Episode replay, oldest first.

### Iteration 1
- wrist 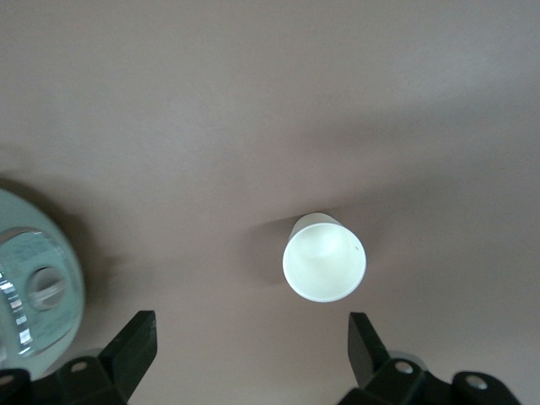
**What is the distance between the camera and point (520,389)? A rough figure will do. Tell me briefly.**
Approximately 422 millimetres.


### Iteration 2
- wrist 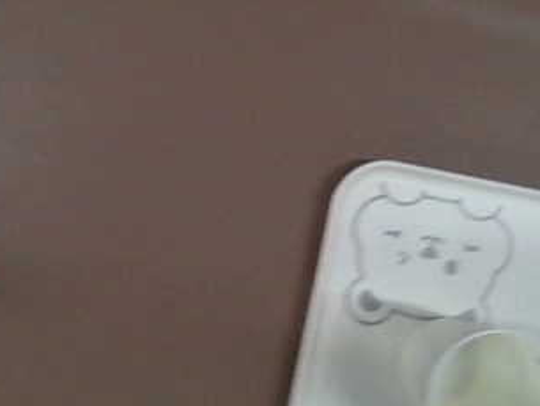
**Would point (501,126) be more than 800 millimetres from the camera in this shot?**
No.

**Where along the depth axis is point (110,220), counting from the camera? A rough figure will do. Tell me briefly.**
Maybe 423 millimetres.

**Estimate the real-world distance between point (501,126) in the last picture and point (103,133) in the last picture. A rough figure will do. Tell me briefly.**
approx 250 millimetres


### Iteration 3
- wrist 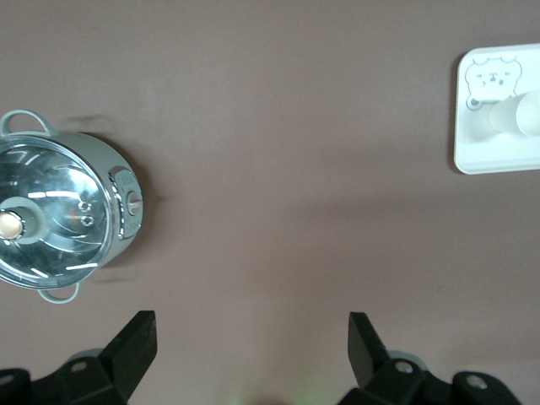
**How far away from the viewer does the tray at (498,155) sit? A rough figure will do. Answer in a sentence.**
I'd estimate 616 millimetres.

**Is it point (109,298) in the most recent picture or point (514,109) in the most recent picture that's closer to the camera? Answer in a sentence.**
It's point (514,109) in the most recent picture.


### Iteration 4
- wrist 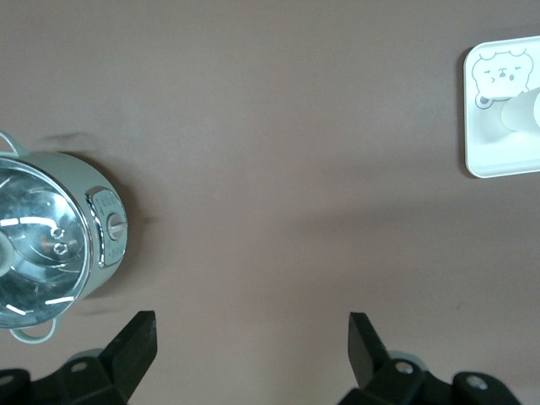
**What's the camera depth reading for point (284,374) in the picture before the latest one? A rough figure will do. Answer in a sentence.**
It's about 714 millimetres away.

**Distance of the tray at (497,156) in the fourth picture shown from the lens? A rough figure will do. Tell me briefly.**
Looks like 563 millimetres.

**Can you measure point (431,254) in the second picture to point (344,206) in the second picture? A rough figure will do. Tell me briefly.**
Just about 63 millimetres.

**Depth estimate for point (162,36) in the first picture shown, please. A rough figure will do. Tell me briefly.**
Roughly 339 millimetres.

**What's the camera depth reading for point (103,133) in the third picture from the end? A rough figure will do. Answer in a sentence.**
I'd estimate 421 millimetres.

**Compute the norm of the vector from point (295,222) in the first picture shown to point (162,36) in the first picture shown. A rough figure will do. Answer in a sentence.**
I get 245 millimetres.

